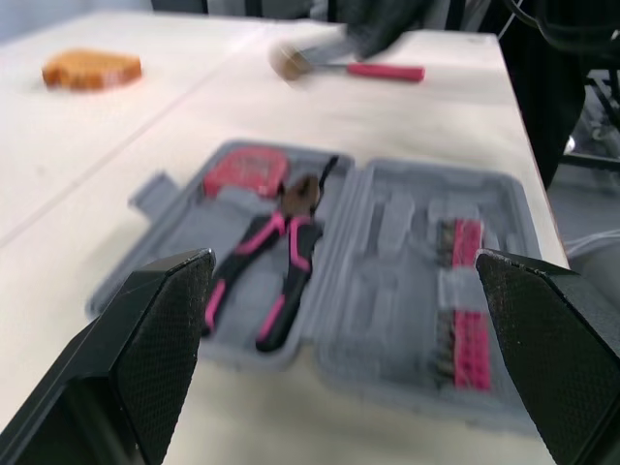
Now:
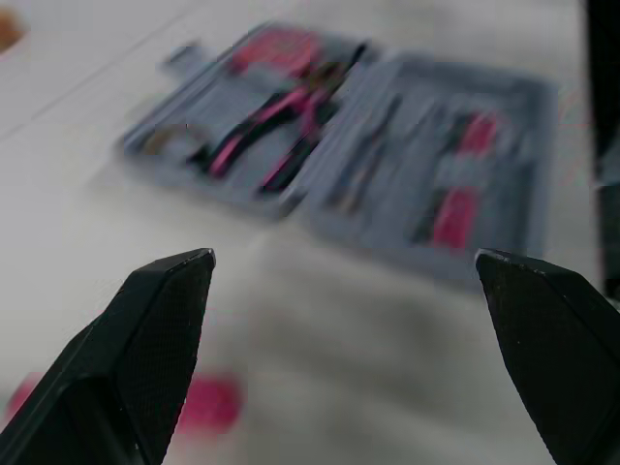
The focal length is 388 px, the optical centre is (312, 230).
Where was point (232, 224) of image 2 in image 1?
[233, 385]
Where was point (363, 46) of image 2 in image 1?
[333, 157]
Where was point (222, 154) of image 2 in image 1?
[209, 300]
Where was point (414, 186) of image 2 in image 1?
[418, 310]
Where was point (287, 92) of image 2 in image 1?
[266, 216]
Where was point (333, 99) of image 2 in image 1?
[315, 218]
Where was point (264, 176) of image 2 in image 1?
[260, 322]
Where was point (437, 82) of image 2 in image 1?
[411, 187]
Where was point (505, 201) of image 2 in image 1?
hidden
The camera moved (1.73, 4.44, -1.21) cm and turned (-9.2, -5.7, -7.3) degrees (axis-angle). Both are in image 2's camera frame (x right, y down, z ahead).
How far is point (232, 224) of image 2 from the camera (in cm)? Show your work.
In image 1: (233, 385)
Lens distortion: small
Corrected for the turn = (233, 385) rotated by (9.2, 5.7, 7.3) degrees = (261, 307)
Parallax in y = 307 - 224 = 83 px
Pixels from centre = 307 - 230 = 77 px
Depth = (focal length · move down - pixels from centre · move ahead) / parallax = (388 · 4.44 - 77 · (-1.21)) / 83 = (1722.72 - (-93.17)) / 83 = 1815.89 / 83 = 21.9 cm
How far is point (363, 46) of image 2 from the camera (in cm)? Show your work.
In image 1: (333, 157)
Lens distortion: small
Corrected for the turn = (333, 157) rotated by (9.2, 5.7, 7.3) degrees = (388, 95)
Parallax in y = 95 - 46 = 49 px
Pixels from centre = 95 - 230 = -135 px
Depth = (focal length · move down - pixels from centre · move ahead) / parallax = (388 · 4.44 - (-135) · (-1.21)) / 49 = (1722.72 - 163.35) / 49 = 1559.37 / 49 = 31.8 cm
